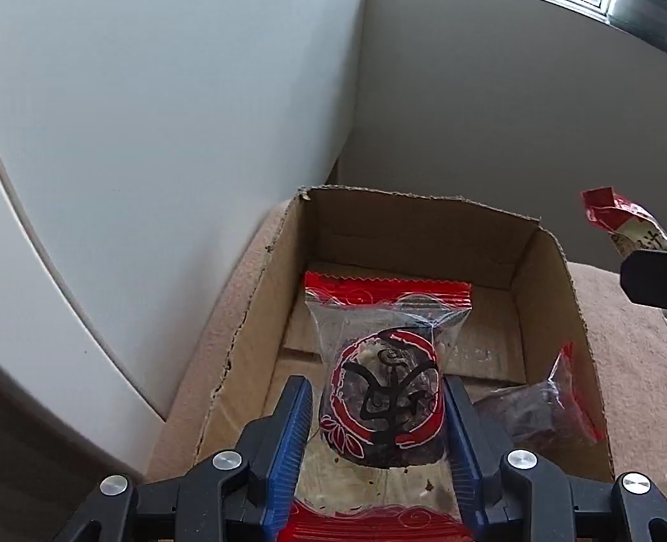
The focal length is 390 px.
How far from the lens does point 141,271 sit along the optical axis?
176 millimetres

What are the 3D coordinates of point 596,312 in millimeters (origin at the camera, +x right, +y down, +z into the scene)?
(205, 31, 256)

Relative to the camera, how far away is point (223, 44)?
19.7 centimetres

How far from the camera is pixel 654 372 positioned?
0.218 meters

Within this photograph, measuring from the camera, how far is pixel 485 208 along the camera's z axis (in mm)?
233

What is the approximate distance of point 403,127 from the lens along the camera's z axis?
67.8 centimetres

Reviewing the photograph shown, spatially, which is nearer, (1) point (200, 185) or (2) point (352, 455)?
(2) point (352, 455)

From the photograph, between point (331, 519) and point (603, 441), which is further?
point (603, 441)

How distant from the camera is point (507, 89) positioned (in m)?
0.573

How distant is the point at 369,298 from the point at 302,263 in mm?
155

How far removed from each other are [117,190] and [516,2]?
2.061 ft

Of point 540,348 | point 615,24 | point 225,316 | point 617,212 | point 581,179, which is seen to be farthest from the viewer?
point 581,179

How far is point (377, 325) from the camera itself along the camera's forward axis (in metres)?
0.105

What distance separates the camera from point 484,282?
266 millimetres

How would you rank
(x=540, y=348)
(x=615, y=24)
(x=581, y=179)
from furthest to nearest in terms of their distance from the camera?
(x=581, y=179)
(x=615, y=24)
(x=540, y=348)

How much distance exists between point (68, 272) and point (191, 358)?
0.423ft

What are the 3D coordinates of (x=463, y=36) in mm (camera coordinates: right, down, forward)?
(201, -387, 531)

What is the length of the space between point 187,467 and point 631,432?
277 millimetres

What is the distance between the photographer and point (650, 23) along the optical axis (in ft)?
1.311

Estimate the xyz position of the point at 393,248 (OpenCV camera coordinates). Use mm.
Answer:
(41, -15, 264)

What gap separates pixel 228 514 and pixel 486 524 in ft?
0.162

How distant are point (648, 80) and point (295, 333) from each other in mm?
722

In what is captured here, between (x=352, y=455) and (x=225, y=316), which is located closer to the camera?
(x=352, y=455)
